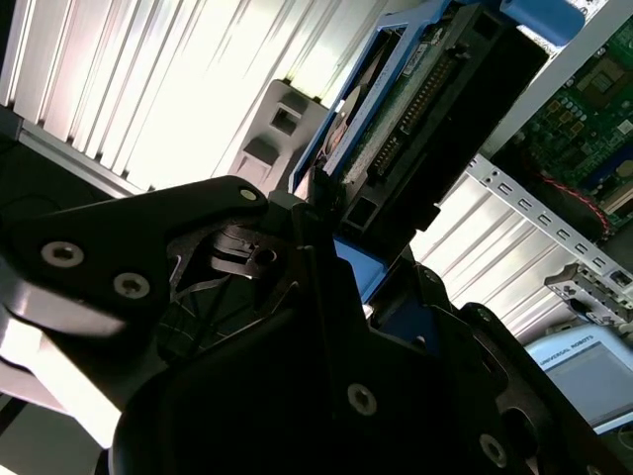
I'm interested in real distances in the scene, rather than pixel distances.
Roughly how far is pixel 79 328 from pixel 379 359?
56mm

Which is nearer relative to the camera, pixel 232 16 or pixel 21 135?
pixel 232 16

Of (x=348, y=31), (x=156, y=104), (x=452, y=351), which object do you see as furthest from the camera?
(x=156, y=104)

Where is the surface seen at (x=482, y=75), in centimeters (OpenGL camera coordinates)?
(4.6, 4.4, -10.7)

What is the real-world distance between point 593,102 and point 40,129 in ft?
2.159

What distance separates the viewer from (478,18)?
10.3 cm

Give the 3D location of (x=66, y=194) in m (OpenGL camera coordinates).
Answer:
(-0.970, 0.160, -1.514)

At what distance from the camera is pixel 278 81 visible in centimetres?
44.0

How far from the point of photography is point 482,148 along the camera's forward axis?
11.92 inches

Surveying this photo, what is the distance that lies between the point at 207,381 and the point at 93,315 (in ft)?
0.072

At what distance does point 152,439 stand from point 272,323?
0.110 ft

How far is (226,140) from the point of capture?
48.8 cm

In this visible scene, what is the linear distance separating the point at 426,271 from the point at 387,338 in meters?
0.050

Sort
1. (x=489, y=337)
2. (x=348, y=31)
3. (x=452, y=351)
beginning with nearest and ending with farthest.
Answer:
(x=452, y=351) < (x=489, y=337) < (x=348, y=31)

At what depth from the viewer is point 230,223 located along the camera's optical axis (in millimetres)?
103

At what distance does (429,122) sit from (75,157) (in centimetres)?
54.3

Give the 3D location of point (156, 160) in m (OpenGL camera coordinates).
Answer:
(-0.208, 0.098, -0.512)

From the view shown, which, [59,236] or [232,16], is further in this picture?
[232,16]

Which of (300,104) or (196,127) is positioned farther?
(196,127)

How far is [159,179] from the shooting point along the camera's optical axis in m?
0.526

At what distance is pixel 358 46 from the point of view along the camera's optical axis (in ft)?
1.373

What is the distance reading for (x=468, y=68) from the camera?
0.352 feet

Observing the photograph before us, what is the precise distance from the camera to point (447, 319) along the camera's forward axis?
0.336ft
